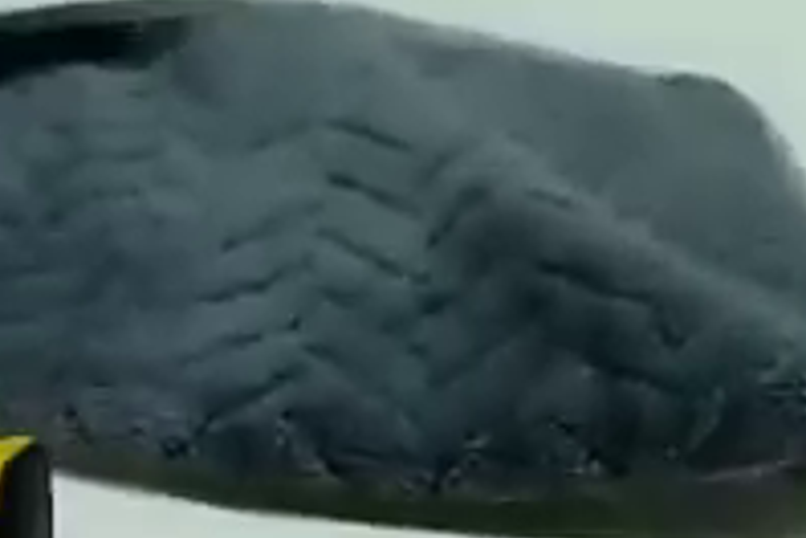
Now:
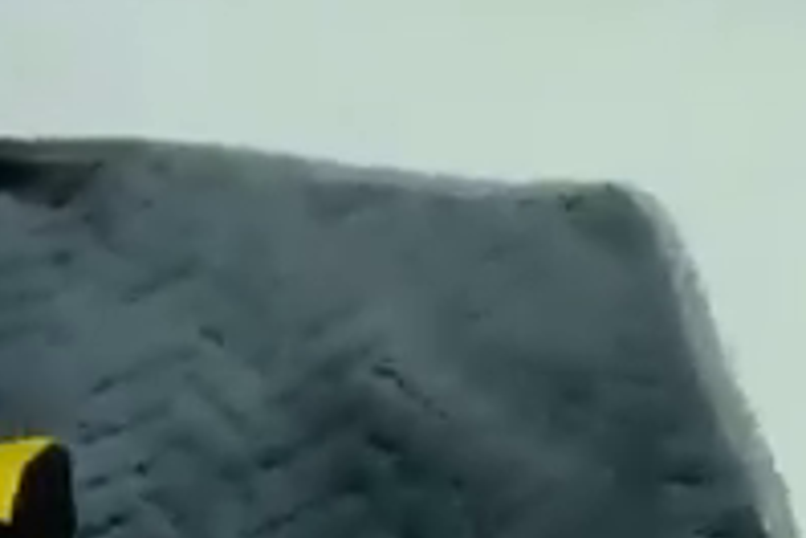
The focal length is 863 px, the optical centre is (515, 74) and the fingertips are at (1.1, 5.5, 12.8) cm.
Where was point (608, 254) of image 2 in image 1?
[715, 129]
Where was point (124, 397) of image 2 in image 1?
[256, 253]
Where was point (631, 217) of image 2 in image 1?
[728, 99]
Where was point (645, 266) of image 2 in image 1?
[752, 142]
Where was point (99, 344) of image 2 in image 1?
[218, 201]
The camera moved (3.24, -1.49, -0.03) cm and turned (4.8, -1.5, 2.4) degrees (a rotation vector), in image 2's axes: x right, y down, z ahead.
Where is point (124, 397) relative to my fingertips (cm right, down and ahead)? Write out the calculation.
Match in image 1: (256, 253)
Lens distortion: too large to triangulate
Estimated depth ≈ 18.7 cm
Right of the camera ≈ -9.7 cm
Down from the camera ≈ 8.0 cm
From the fingertips = (right, down, depth) - fingertips = (-9.7, 8.0, 18.7) - (1.1, 5.5, 12.8) = (-10.8, 2.5, 5.9) cm
Between the fingers? no
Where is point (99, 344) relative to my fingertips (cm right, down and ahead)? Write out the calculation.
Match in image 1: (218, 201)
Lens distortion: too large to triangulate
Estimated depth ≈ 20.5 cm
Right of the camera ≈ -11.2 cm
Down from the camera ≈ 7.3 cm
From the fingertips = (right, down, depth) - fingertips = (-11.2, 7.3, 20.5) - (1.1, 5.5, 12.8) = (-12.3, 1.8, 7.7) cm
Between the fingers? no
